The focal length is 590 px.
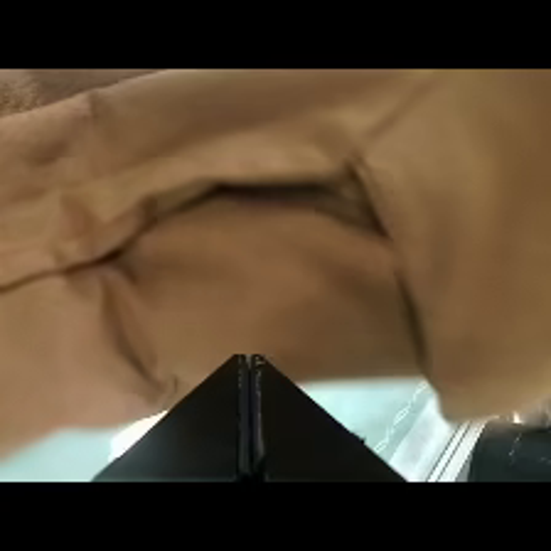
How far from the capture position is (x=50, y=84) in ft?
0.820

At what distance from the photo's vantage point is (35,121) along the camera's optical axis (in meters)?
0.241

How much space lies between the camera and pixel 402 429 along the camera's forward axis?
45.8 centimetres

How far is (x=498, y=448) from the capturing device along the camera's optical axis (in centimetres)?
51.4

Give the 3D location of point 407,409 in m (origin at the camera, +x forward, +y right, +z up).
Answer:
(0.462, 0.118, -0.097)

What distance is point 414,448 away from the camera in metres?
0.472

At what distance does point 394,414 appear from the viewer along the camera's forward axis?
45.1 centimetres

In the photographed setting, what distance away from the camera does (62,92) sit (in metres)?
0.254

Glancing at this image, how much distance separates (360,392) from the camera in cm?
41.9

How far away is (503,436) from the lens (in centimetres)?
52.0
